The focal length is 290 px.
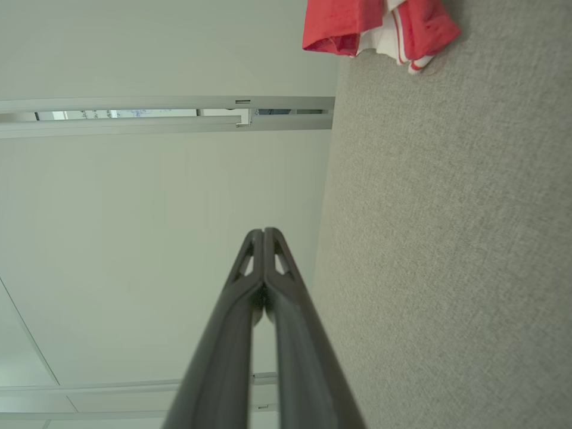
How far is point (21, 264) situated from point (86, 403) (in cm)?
68.8

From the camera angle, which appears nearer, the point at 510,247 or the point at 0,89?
the point at 510,247

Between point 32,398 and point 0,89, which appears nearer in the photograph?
point 0,89

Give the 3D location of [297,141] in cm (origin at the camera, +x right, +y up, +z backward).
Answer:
(2.8, 18.6, -75.1)

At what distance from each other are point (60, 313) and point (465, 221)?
109.2 centimetres

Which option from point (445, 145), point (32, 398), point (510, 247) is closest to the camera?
point (510, 247)

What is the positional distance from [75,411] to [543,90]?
158.7cm

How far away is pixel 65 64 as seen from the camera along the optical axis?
55.8 centimetres

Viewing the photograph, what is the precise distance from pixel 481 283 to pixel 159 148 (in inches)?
26.93

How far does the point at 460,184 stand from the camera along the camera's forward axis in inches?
7.04

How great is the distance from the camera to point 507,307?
15.5cm

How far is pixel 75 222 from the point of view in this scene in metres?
0.717

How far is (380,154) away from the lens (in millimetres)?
267

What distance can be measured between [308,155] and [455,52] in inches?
23.63

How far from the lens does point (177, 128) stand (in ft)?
2.178

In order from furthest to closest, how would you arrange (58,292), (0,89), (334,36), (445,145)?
(58,292) > (0,89) > (334,36) > (445,145)

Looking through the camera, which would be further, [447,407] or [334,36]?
[334,36]

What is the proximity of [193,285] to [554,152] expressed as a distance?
2.941 feet

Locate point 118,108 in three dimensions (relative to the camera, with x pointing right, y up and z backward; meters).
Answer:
(-0.376, 0.240, -0.615)

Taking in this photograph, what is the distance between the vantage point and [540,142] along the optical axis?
135 mm

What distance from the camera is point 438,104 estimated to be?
19.3 cm

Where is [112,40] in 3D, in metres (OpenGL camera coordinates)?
(-0.358, 0.363, -0.560)

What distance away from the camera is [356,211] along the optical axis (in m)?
0.320
